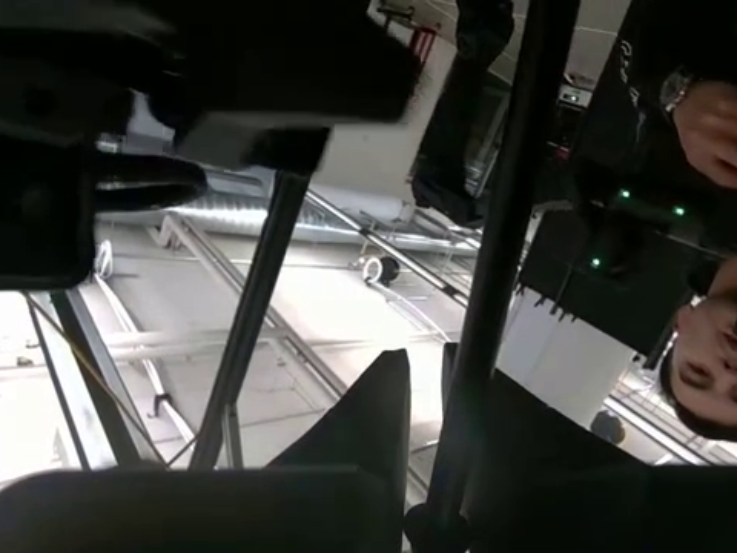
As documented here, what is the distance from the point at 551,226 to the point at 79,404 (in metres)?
2.201

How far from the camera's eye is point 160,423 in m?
2.724

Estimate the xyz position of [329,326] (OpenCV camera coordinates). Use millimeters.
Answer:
(-302, 389, 3904)

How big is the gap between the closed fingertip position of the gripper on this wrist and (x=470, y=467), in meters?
0.028

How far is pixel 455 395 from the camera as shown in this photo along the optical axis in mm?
84

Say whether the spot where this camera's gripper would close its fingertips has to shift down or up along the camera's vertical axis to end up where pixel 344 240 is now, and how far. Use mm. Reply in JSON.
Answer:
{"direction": "up", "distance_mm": 395}

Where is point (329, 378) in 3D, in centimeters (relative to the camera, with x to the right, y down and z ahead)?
(-25.1, 66.2, 323.6)

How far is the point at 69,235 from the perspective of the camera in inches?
5.40

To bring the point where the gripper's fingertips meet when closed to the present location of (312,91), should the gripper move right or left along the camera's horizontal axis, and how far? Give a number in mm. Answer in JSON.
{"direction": "left", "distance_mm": 24}

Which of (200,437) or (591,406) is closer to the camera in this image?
(200,437)

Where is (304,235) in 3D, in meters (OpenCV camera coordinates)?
(-0.635, -0.408, 5.034)

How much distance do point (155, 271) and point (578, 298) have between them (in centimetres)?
322.9

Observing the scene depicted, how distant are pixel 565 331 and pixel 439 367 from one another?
1.419 m

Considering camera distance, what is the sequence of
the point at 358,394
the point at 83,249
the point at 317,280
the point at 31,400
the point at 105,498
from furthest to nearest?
the point at 317,280, the point at 31,400, the point at 83,249, the point at 358,394, the point at 105,498

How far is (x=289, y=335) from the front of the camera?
11.450 ft

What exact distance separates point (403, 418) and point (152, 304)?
12.921 ft

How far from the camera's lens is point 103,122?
124 mm

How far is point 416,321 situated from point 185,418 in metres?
2.198

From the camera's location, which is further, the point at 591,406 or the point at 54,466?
the point at 591,406

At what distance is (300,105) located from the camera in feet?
0.316

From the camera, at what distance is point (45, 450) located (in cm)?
237.3

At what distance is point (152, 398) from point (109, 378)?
120.9 cm

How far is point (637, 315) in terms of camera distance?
87.68 inches

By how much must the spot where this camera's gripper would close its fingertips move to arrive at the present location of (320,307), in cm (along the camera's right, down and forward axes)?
(-40.5, 23.8, 399.0)

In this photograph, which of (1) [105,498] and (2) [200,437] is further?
(2) [200,437]

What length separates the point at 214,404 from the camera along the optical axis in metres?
0.794

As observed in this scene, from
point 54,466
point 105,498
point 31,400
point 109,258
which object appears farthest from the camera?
point 109,258
